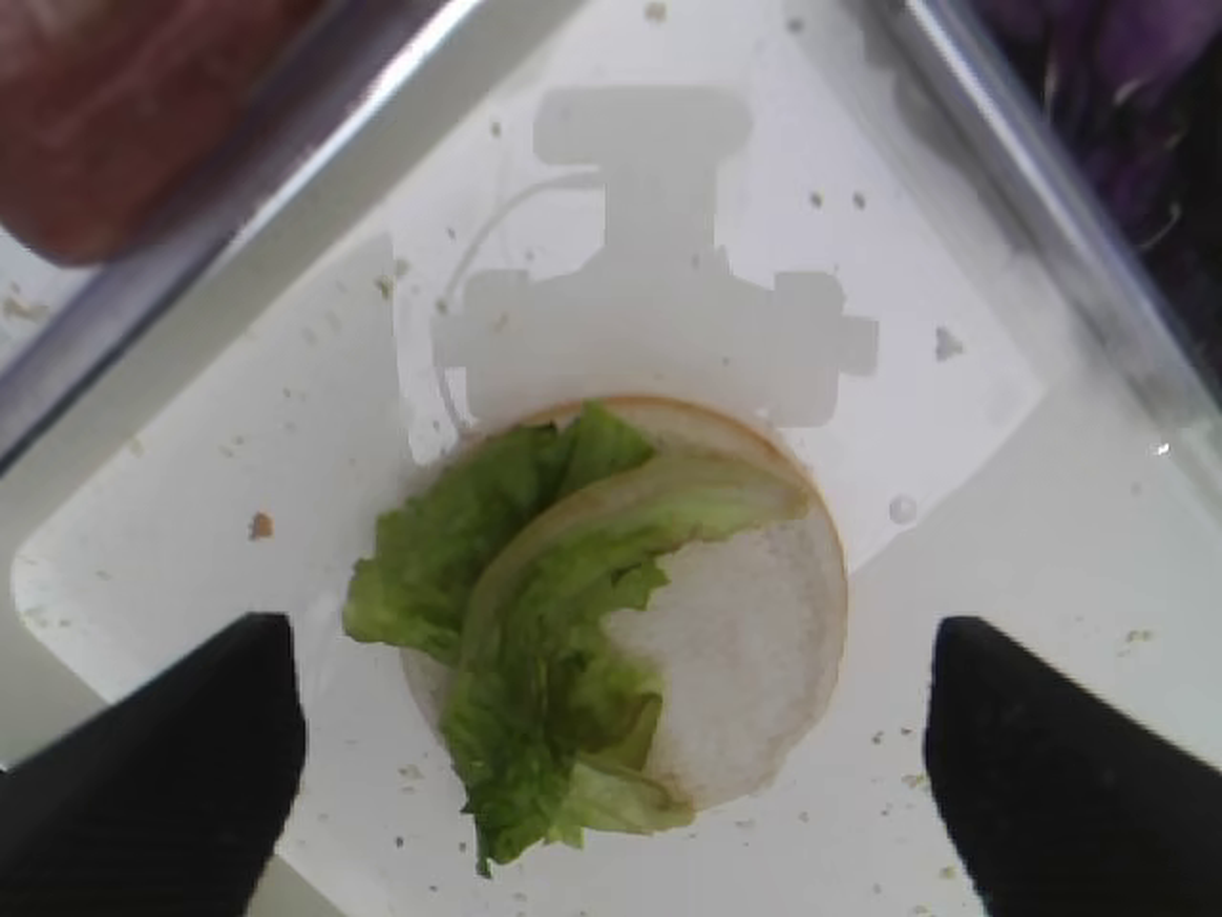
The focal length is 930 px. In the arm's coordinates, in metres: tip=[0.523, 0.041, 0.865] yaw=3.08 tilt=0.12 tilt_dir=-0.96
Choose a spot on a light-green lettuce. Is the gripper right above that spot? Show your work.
Light-green lettuce: pixel (545, 633)
Going straight down, the gripper lands at: (634, 536)
Error right in the image ≈ -0.017 m
Error up in the image ≈ -0.020 m
Image right, in the arm's axes = (cos(yaw), sin(yaw)) = (cos(3.08), sin(3.08)) = (-0.998, 0.062)
Image up, in the arm's axes = (-sin(yaw), cos(yaw)) = (-0.062, -0.998)
Move = error right × image right + error up × image up = -0.017 × (-0.998, 0.062) + (-0.020) × (-0.062, -0.998) = (0.018, 0.019) m
New position = tip + move = (0.523, 0.041) + (0.018, 0.019) = (0.541, 0.060) m
Distance to move = √(0.018² + 0.019²) = 0.026 m
Lined up (within 0.02 m)? 0.026 ≥ 0.02, so no
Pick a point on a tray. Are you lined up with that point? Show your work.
Tray: pixel (993, 554)
Going straight down, the gripper lands at: (634, 536)
Error right in the image ≈ 0.076 m
Error up in the image ≈ -0.017 m
Image right, in the arm's axes = (cos(yaw), sin(yaw)) = (cos(3.08), sin(3.08)) = (-0.998, 0.062)
Image up, in the arm's axes = (-sin(yaw), cos(yaw)) = (-0.062, -0.998)
Move = error right × image right + error up × image up = 0.076 × (-0.998, 0.062) + (-0.017) × (-0.062, -0.998) = (-0.075, 0.022) m
New position = tip + move = (0.523, 0.041) + (-0.075, 0.022) = (0.448, 0.063) m
Distance to move = √((-0.075)² + 0.022²) = 0.078 m
Lined up (within 0.02 m)? 0.078 ≥ 0.02, so no
